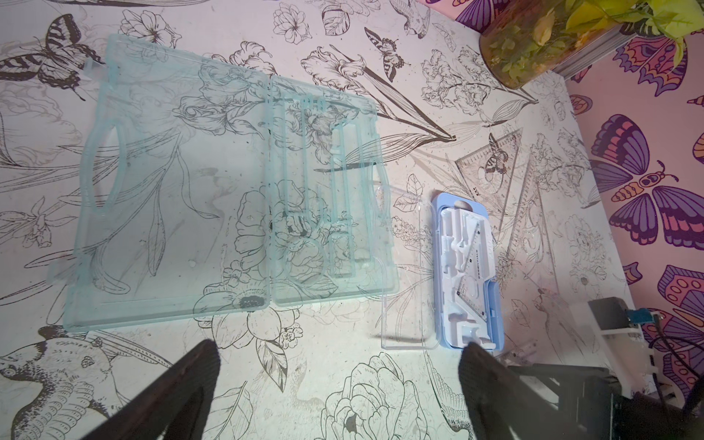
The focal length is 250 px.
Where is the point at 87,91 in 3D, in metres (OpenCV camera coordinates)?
(-0.240, -0.111, 0.233)

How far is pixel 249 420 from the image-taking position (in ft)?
0.714

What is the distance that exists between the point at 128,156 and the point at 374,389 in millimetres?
330

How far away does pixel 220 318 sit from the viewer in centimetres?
22.9

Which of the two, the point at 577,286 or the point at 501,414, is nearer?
the point at 501,414

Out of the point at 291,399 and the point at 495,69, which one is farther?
the point at 495,69

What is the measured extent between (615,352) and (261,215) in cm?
40.2

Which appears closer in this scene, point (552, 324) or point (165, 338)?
point (165, 338)

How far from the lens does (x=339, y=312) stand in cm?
27.1

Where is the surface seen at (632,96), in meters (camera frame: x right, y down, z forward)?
(0.678, -0.257, 0.572)

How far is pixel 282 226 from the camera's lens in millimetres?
271

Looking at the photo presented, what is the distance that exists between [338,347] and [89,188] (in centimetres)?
27.0

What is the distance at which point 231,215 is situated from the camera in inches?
10.01

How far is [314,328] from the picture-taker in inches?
10.13

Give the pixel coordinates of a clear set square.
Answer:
(472,266)

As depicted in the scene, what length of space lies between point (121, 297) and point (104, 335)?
0.091 feet

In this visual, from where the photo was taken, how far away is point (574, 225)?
0.503 meters

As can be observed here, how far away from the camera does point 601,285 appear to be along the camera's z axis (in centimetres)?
48.5
